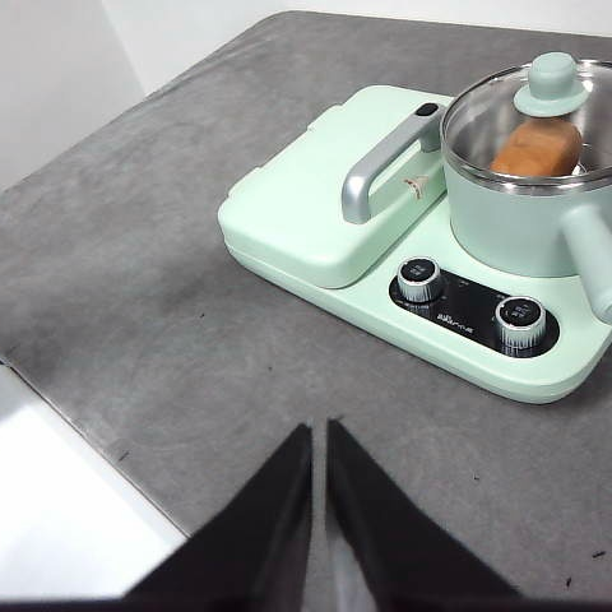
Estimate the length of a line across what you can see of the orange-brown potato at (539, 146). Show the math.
Actual span ≈ 5.5 cm
Edge pixels: (504, 146), (580, 146)
Span in the image = 580 − 504 = 76 px
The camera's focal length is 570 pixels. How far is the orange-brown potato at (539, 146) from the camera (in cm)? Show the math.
Depth = focal length × actual span / span in the image = 570 × 5.5 / 76 = 41.2 cm
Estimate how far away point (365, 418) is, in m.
0.455
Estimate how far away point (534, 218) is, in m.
0.399
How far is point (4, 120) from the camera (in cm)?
140.1
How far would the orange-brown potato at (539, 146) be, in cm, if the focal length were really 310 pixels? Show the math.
Depth = focal length × actual span / span in the image = 310 × 5.5 / 76 = 22.4 cm
